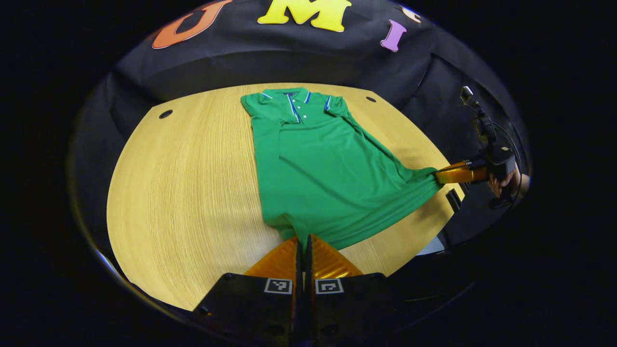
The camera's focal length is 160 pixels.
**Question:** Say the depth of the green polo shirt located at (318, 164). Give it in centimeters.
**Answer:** Somewhere near 27 cm.

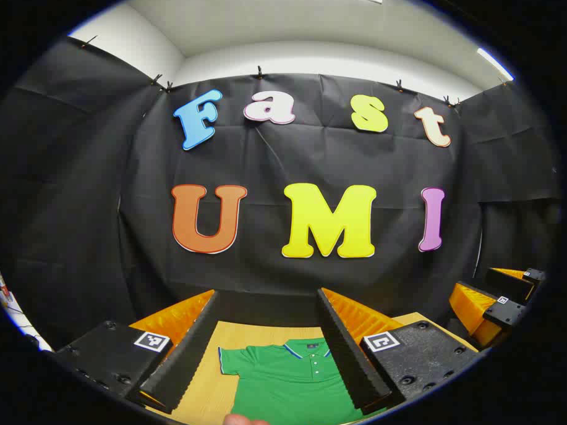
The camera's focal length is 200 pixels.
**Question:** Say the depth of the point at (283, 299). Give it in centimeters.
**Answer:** Somewhere near 62 cm.

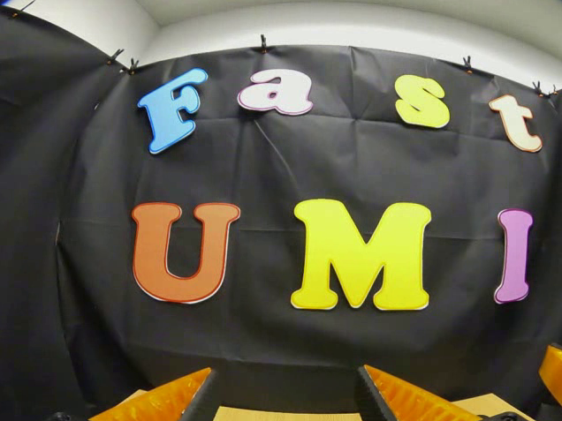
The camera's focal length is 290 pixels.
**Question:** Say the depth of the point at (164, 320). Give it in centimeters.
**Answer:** Somewhere near 60 cm.

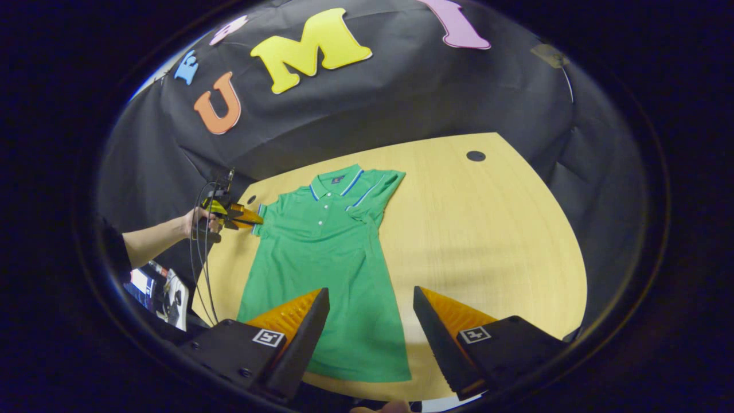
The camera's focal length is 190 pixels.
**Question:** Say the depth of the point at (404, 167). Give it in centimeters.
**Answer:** Somewhere near 48 cm.

